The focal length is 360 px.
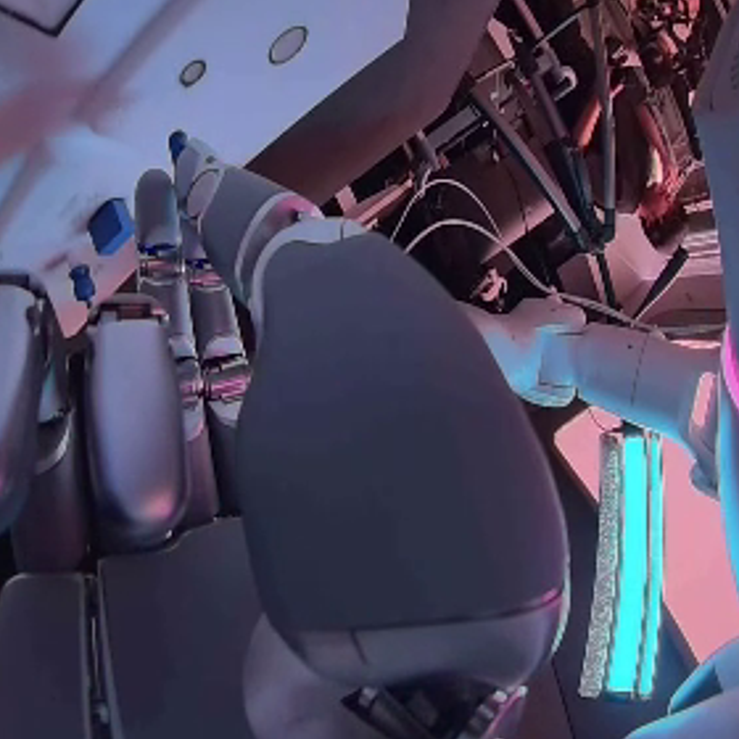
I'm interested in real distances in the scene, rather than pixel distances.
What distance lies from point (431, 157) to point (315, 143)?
3.327ft

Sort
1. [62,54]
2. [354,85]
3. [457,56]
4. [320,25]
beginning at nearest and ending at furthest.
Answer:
[62,54], [320,25], [354,85], [457,56]

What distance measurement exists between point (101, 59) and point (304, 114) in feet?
0.605

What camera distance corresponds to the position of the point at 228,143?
188 millimetres

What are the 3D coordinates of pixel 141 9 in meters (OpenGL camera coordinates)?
(-0.067, 0.091, -0.071)

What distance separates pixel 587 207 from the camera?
0.614 meters

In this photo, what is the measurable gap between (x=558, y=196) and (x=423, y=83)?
378mm

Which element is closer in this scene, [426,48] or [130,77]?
[130,77]

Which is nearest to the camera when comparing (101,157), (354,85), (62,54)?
(62,54)

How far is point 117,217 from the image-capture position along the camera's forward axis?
0.140 meters

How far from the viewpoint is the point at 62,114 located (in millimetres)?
80

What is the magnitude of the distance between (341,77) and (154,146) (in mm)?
144

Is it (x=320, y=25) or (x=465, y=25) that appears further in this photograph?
(x=465, y=25)

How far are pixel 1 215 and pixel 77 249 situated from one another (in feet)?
0.268

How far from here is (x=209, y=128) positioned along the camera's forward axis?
156 mm

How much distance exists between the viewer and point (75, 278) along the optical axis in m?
0.163

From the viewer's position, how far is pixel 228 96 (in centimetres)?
14.2

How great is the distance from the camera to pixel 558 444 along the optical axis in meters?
2.350

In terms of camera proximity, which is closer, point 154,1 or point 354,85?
point 154,1

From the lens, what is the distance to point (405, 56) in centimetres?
26.1

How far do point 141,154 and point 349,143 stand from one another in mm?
310

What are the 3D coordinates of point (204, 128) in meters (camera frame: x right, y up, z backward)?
(-0.083, 0.101, -0.152)

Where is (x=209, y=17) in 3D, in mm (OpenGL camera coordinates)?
(-51, 100, -90)
